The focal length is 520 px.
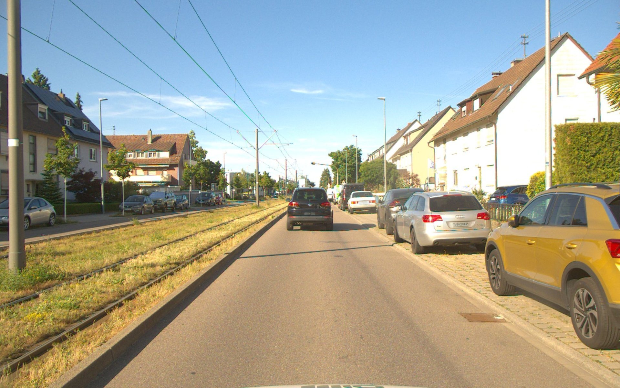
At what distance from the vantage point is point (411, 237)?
43.6 feet

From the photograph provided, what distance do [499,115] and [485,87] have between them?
46.8ft

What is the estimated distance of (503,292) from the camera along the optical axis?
7.58 m

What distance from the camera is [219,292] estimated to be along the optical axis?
26.2 feet

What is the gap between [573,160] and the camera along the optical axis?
1213cm

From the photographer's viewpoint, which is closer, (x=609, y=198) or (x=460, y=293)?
(x=609, y=198)

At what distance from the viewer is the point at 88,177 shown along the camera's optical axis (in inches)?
1777

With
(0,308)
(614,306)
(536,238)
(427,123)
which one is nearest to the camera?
(614,306)

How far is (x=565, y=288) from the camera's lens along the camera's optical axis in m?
5.65

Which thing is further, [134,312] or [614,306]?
[134,312]

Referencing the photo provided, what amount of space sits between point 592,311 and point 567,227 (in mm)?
969

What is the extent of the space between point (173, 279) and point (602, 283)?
640 cm

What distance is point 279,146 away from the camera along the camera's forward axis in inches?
1946

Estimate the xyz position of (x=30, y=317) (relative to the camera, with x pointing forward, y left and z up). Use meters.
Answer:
(6.40, 3.49, -1.49)

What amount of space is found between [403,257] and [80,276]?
6980 mm

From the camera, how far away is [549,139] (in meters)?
13.0

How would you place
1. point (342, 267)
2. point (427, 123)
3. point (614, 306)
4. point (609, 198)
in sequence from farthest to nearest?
point (427, 123)
point (342, 267)
point (609, 198)
point (614, 306)

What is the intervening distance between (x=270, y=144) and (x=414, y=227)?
3735 cm

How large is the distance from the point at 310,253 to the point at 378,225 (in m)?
9.77

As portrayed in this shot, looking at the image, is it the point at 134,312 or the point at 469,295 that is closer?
the point at 134,312

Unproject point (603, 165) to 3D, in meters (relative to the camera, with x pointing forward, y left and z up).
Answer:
(12.02, -6.65, 0.55)

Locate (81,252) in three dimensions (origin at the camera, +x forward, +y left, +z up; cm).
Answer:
(1299, 582, -146)

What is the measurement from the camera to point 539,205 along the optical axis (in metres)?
6.54
